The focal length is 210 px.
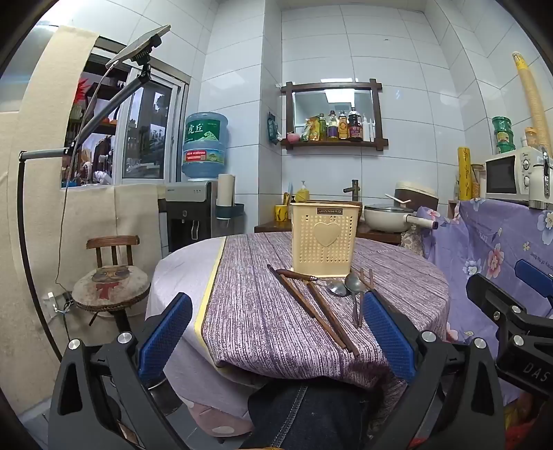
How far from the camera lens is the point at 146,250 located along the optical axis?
1.014 m

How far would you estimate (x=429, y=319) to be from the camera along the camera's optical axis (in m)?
0.246

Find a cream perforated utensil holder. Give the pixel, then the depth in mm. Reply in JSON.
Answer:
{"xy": [324, 238], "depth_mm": 427}

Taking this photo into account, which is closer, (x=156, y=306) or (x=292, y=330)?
(x=292, y=330)

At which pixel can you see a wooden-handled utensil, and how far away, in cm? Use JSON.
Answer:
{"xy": [296, 275], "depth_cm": 43.0}

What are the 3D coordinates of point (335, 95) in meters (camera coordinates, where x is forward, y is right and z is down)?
(1.326, 0.446, -1.042)

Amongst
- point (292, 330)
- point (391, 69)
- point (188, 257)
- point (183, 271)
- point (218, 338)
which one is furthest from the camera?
point (391, 69)

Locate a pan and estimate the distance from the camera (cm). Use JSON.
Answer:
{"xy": [390, 216], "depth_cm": 92.7}

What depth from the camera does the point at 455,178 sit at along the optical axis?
3.644ft

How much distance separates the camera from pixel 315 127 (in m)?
1.343

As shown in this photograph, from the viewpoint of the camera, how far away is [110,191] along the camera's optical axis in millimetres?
774

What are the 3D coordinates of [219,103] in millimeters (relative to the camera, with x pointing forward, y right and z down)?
(1214, -391, -876)

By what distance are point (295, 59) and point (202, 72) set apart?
2.563 ft

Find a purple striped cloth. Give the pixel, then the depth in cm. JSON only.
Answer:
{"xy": [276, 332], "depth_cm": 25.4}

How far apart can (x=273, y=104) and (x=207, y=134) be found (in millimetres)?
593

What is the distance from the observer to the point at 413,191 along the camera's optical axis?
41.33 inches

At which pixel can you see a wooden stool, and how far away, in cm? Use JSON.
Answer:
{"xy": [112, 282], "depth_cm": 55.4}

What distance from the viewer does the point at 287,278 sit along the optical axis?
44.4 cm

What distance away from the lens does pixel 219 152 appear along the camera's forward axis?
1116mm

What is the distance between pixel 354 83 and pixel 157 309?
172.5cm

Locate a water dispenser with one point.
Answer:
(194, 211)

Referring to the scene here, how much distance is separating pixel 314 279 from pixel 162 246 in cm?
106.6

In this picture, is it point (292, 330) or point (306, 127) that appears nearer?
point (292, 330)
